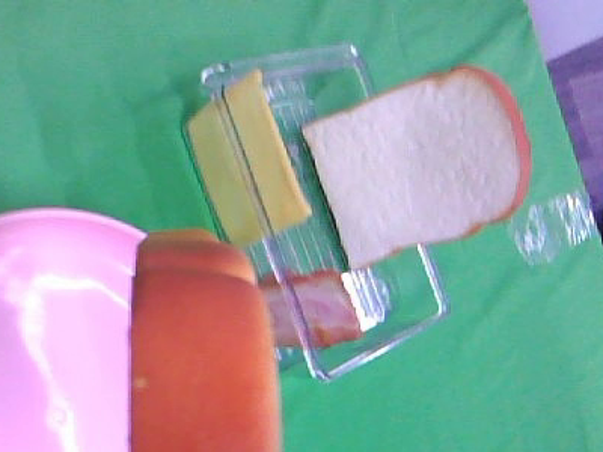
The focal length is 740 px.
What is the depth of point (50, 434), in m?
0.370
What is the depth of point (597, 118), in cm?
204.1
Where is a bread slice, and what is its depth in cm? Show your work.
Location: (424, 164)
Opposite edges: (327, 198), (523, 128)
Size in pixels = √((523 − 327)² + (198 − 128)²) = 208 px
Physical size ≈ 12.7 cm
Depth = focal length × physical size ÷ size in pixels = 740 × 12.7 ÷ 208 = 45.2 cm
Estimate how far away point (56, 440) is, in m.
0.371
